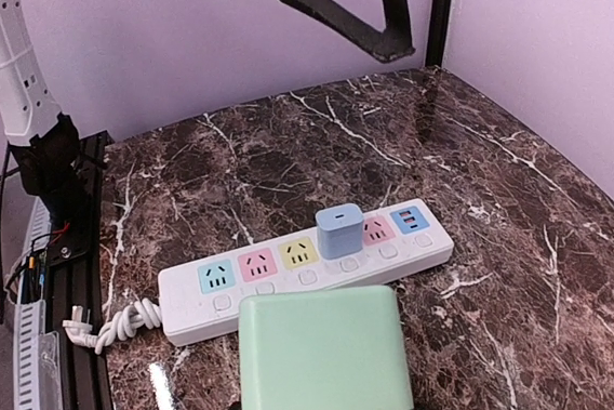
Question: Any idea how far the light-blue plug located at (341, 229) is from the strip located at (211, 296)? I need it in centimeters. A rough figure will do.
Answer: They're about 14 cm apart.

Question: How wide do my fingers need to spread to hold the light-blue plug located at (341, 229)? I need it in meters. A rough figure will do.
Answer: It's about 0.04 m across.

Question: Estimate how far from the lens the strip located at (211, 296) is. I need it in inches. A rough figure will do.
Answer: Around 13 in.

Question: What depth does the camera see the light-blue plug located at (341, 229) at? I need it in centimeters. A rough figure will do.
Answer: That's 33 cm.

